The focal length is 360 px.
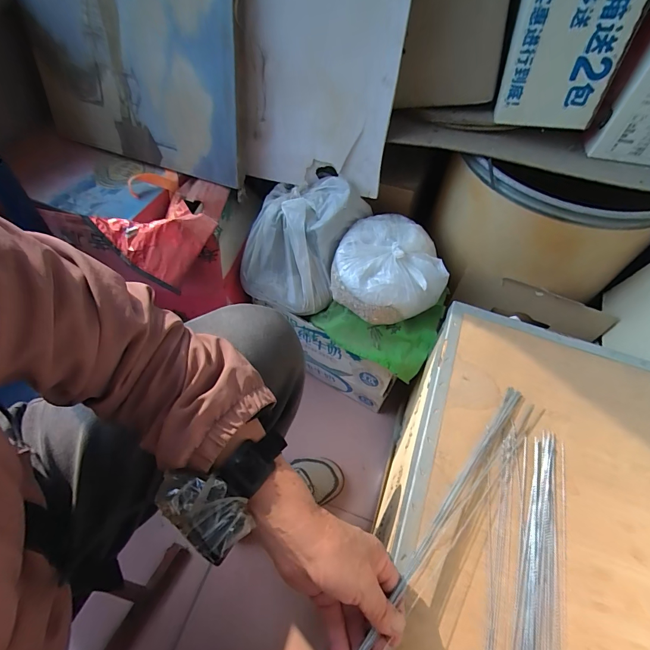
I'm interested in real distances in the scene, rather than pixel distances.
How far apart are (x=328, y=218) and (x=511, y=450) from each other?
0.443 meters

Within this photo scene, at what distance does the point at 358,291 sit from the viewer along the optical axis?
621 mm

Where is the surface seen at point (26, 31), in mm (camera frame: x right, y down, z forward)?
(-516, -508, 631)

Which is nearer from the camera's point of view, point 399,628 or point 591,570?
point 399,628

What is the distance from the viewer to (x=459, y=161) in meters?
0.620

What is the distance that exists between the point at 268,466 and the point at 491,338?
370mm

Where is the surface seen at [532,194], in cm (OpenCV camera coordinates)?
(31.5, -19.8, 55.4)

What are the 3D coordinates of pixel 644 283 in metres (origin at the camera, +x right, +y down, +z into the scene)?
(0.541, -0.070, 0.618)

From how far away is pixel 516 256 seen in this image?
0.707 meters

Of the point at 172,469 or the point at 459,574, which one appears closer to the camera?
the point at 172,469

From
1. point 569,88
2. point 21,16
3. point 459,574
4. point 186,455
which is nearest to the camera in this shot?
point 186,455

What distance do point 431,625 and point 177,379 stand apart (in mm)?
339

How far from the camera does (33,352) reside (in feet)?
0.735

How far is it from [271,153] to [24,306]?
54.6cm

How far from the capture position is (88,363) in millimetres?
265

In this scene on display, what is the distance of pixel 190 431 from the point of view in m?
0.296

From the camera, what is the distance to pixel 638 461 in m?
0.440

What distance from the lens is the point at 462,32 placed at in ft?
1.892

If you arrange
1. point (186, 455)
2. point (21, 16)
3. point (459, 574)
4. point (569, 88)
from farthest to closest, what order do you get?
1. point (21, 16)
2. point (569, 88)
3. point (459, 574)
4. point (186, 455)

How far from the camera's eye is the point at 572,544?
1.302ft

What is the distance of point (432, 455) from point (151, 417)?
314 mm

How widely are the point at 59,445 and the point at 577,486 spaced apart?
568 millimetres

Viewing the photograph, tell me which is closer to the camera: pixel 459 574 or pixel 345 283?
pixel 459 574
